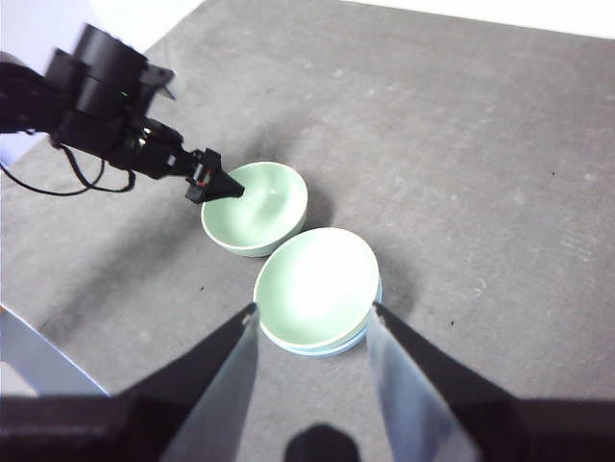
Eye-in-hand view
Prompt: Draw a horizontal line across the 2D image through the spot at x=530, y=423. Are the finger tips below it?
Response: No.

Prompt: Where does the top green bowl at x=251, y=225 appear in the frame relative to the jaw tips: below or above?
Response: Above.

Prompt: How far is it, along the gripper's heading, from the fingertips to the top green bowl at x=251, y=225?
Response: 42.1cm.

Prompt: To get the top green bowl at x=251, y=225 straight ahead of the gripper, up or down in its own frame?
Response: Down.

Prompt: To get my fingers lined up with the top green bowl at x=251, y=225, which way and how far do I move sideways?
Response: Left 8.4cm.

